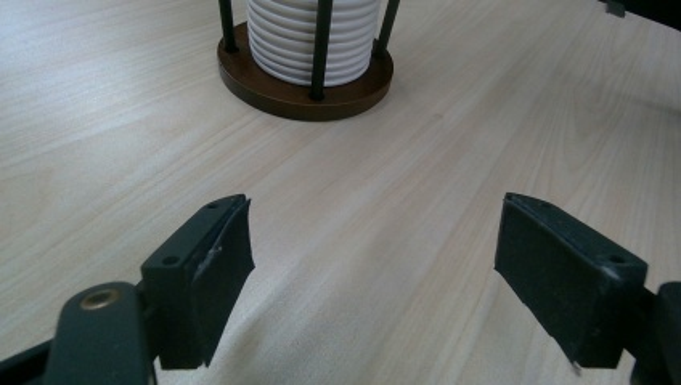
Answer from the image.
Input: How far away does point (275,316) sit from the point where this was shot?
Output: Estimated at 12.1 cm.
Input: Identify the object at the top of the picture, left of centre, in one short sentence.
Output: It is a stack of white ribbed cups or discs in a round holder with dark upright rods.
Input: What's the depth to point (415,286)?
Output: Roughly 13.8 cm from the viewpoint.
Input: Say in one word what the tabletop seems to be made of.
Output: Wood
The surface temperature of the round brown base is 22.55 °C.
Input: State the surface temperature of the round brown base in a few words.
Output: 22.55 °C
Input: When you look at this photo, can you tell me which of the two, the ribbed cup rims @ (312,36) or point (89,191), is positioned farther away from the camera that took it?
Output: I'd go with the ribbed cup rims @ (312,36).
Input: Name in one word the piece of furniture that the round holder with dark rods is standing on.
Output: Table
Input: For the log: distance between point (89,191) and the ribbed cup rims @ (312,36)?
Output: About 12.1 cm, straight-line.
